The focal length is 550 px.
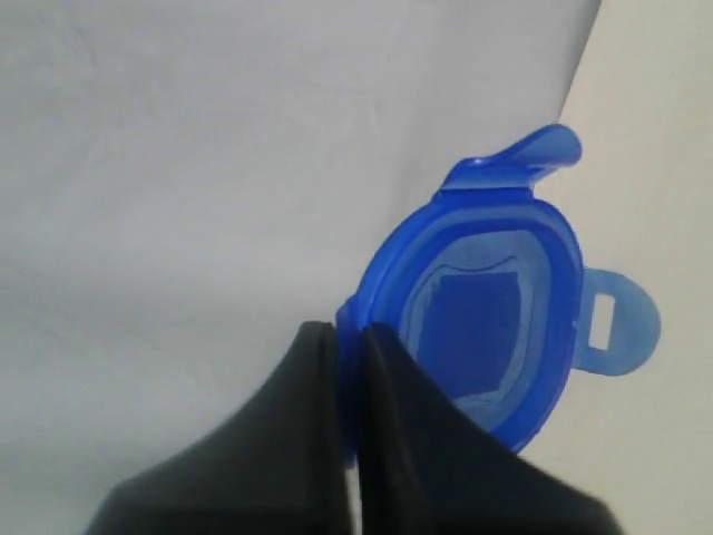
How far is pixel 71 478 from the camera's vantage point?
0.456 metres

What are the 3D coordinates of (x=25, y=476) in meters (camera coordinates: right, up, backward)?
(-0.265, -0.188, -0.445)

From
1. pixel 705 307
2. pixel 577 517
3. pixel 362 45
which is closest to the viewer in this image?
pixel 577 517

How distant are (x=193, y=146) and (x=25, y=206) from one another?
0.402 feet

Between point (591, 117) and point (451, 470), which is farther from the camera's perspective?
point (591, 117)

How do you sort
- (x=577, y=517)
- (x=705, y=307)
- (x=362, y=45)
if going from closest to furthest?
1. (x=577, y=517)
2. (x=705, y=307)
3. (x=362, y=45)

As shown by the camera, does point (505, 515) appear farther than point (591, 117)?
No

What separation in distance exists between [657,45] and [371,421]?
42.3cm

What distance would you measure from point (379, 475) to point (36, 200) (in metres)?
0.404

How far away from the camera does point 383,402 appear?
83 mm

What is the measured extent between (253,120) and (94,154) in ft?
0.376

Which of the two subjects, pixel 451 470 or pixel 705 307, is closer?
pixel 451 470

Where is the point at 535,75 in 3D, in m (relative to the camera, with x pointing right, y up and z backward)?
(0.154, 0.143, -0.470)

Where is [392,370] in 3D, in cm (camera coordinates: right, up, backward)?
(0.7, -2.2, -9.3)

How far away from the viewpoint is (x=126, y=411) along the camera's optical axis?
0.454 meters

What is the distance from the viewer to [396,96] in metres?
0.442

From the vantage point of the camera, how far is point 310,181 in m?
0.442

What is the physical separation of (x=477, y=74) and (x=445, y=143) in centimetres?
6.1

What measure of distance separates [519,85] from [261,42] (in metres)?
0.219

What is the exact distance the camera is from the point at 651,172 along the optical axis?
0.385 metres

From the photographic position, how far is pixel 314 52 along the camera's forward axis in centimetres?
41.5

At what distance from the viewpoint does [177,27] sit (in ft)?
1.258

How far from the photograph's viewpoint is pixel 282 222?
0.446 meters
